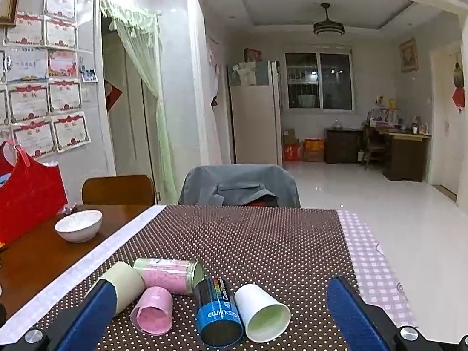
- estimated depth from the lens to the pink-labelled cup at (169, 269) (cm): 47
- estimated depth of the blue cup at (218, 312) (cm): 35
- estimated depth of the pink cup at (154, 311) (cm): 40
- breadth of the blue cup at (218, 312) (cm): 6
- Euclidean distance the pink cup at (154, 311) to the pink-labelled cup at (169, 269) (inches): 4
